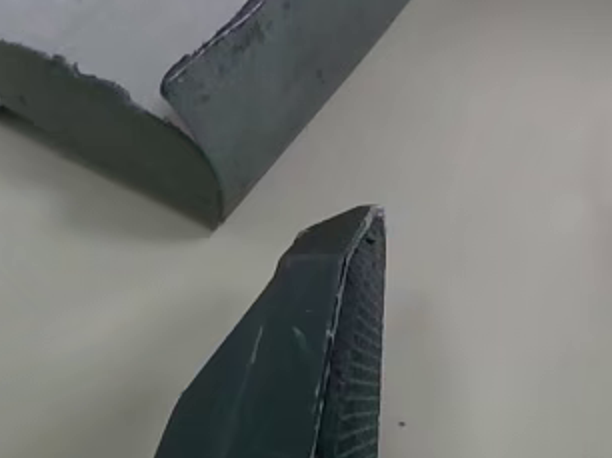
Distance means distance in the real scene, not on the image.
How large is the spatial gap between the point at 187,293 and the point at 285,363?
81mm

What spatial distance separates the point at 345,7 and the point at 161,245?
6.1 cm

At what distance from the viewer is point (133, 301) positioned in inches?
5.89

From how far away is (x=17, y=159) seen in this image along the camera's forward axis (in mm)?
169

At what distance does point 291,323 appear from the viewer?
2.95 inches

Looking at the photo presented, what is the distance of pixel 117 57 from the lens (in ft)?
0.597

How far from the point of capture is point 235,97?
0.478ft

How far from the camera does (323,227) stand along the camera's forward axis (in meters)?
0.100

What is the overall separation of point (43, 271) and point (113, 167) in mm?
24

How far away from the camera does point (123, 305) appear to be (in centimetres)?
14.9

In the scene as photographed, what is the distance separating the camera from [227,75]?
0.466 feet

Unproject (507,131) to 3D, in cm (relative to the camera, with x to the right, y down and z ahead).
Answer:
(4.3, -2.1, 16.7)

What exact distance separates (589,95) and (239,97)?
0.261 ft

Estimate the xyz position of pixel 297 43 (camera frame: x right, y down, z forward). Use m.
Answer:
(-0.002, -0.037, 0.155)

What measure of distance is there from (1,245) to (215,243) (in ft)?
0.129

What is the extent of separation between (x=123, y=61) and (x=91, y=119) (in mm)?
32

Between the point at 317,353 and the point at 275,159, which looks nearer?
the point at 317,353

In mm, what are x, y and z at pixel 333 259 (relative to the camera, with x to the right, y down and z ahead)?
(3, 3, 84)

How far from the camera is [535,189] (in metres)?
0.158
